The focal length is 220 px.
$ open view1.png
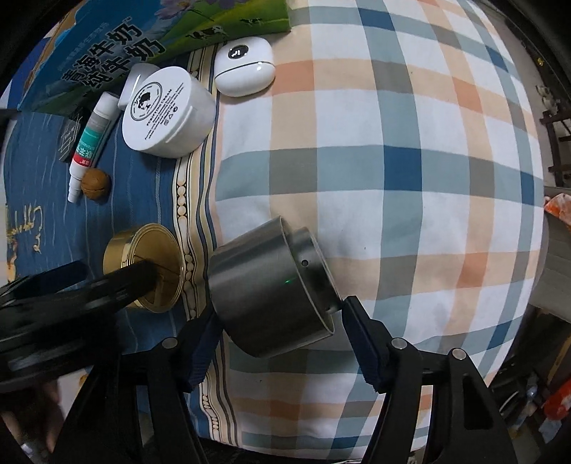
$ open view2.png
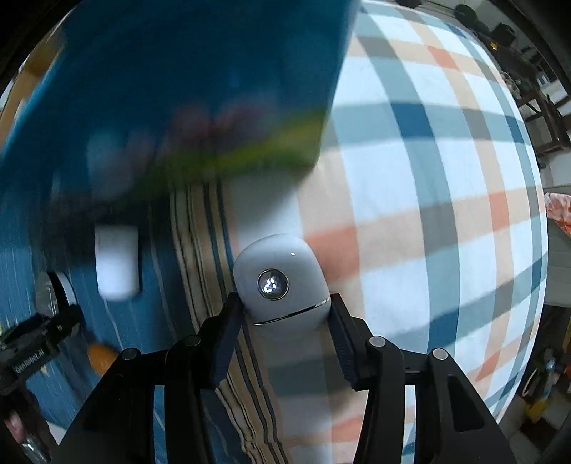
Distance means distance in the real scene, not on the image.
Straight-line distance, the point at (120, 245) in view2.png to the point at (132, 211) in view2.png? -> Around 0.9 in.
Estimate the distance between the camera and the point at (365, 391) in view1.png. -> It's roughly 6.1 in from the lens.
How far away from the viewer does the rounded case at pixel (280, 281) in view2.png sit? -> 4.0 in.
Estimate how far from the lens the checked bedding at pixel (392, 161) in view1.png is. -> Close to 5.2 in.
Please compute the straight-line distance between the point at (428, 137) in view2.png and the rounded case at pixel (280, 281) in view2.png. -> Around 4.9 in, point to point.
